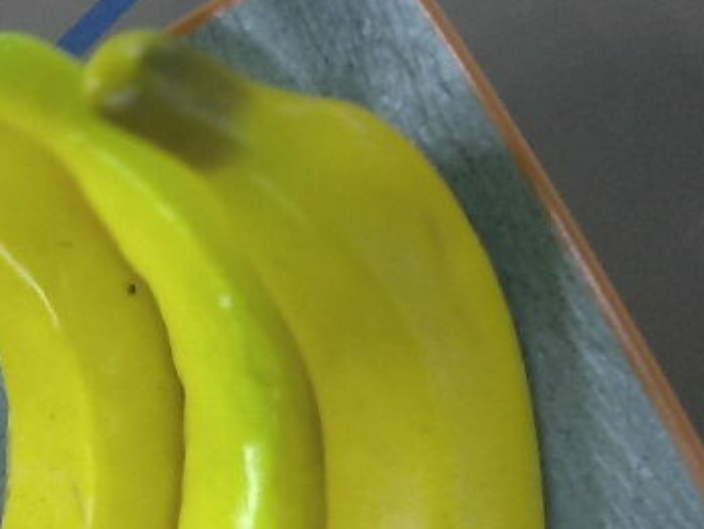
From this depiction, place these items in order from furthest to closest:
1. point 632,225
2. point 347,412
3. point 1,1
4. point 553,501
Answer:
1. point 1,1
2. point 632,225
3. point 553,501
4. point 347,412

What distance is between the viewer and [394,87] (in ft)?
0.684

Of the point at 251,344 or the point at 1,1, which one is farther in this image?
the point at 1,1

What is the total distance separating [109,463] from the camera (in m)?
0.179

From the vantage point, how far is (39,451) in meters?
0.186

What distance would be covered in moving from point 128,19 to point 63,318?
0.493 feet

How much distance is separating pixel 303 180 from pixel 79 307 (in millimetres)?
50

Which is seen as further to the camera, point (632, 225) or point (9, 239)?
point (632, 225)

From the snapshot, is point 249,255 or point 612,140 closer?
point 249,255

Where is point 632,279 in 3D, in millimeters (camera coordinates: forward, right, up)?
(247, 74, -4)

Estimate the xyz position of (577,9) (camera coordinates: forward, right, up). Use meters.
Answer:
(0.265, 0.063, 0.072)

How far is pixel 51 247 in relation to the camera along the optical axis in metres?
0.177

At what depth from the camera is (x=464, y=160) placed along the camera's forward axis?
20.2 centimetres

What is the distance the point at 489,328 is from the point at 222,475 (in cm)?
5.5

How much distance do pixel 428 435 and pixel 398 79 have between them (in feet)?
0.274

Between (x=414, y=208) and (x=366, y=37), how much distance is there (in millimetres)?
57

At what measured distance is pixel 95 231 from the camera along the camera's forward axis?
17.9cm

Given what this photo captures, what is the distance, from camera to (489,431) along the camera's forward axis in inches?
6.71

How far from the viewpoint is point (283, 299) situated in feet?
0.549

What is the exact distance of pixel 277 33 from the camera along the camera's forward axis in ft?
0.710

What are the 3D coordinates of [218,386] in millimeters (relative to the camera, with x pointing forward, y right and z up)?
(165, -24, -22)

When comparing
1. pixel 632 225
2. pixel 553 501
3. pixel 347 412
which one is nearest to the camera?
pixel 347 412
